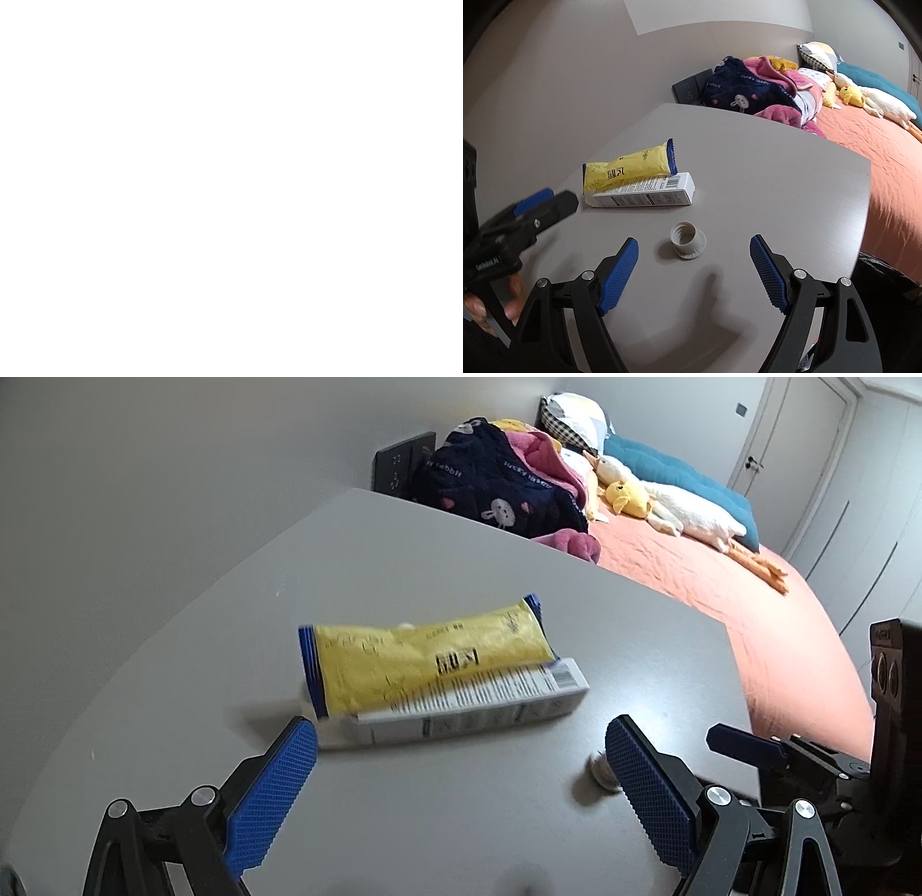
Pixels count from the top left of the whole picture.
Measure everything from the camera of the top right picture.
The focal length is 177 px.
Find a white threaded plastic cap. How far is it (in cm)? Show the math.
Location: (688, 239)
Endpoints: (679, 223), (697, 257)
Apparent size = sqrt((697 - 679)^2 + (257 - 223)^2) = 38 px
Physical size: about 3.6 cm
Depth = focal length * physical size / apparent size = 177 * 3.6 / 38 = 16.8 cm
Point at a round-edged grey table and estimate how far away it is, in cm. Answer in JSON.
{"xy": [750, 172], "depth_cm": 20.5}
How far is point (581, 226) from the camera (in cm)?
22.6
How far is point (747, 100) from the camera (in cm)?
39.5
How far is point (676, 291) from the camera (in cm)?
14.1
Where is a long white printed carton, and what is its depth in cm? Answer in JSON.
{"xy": [646, 194], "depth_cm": 19.4}
